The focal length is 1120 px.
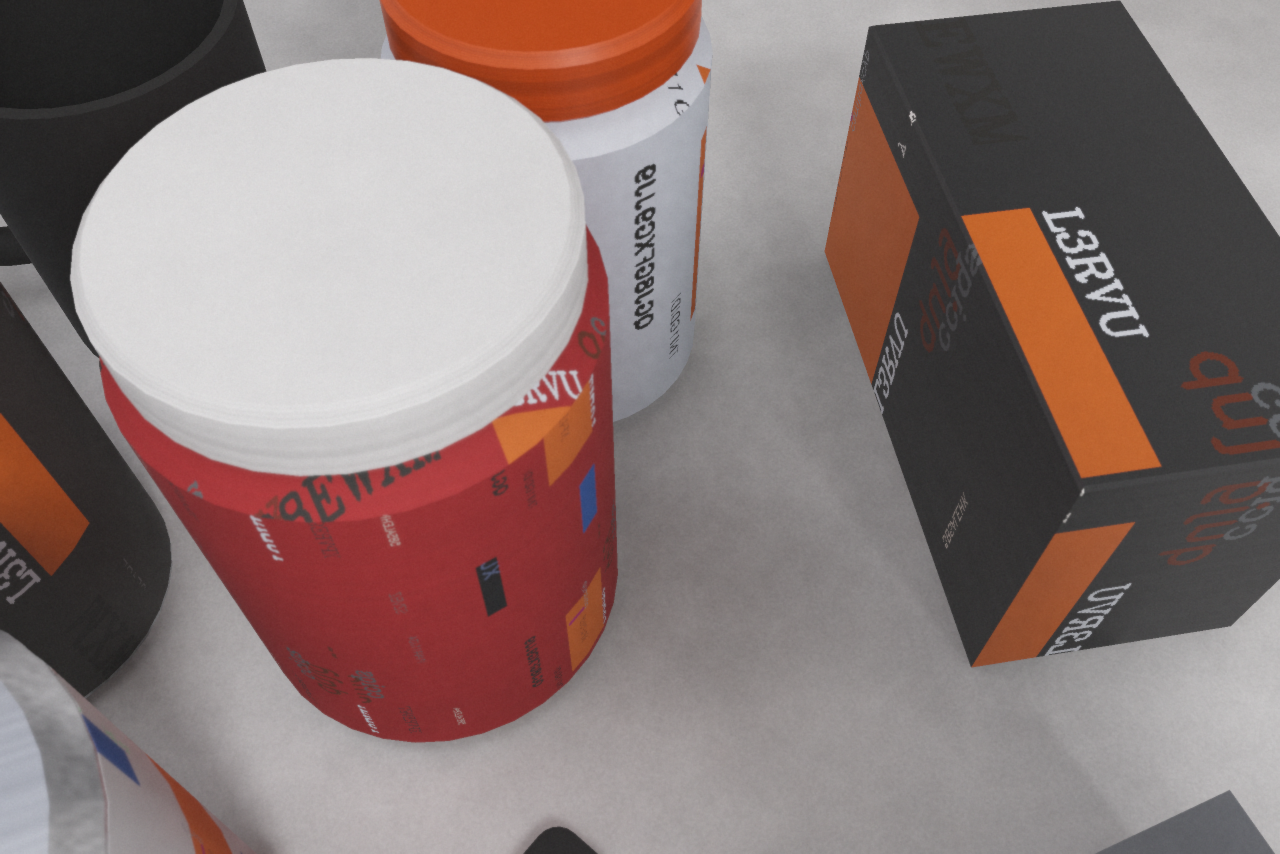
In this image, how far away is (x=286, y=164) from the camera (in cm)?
16.3

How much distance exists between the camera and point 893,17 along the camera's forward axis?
0.370 metres

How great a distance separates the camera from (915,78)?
0.238m

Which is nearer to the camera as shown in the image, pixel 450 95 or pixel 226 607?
pixel 450 95

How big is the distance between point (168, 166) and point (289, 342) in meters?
0.040

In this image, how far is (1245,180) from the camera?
32.6cm

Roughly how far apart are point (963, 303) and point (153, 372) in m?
0.147

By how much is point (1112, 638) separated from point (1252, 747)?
3.4 cm

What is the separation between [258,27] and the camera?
0.367 meters

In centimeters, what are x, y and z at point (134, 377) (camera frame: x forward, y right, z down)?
(14.2, -6.4, -0.6)

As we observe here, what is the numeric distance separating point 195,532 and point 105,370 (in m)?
0.028

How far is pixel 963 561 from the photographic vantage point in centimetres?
23.6

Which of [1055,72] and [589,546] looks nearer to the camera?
[589,546]

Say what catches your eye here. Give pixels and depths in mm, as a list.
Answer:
- jar [370,382]: 140 mm

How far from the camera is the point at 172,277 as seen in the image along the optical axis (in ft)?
0.492

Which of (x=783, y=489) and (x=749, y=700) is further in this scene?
(x=783, y=489)

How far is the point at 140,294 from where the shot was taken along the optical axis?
148 mm

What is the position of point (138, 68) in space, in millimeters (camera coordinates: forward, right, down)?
(282, -127, -90)
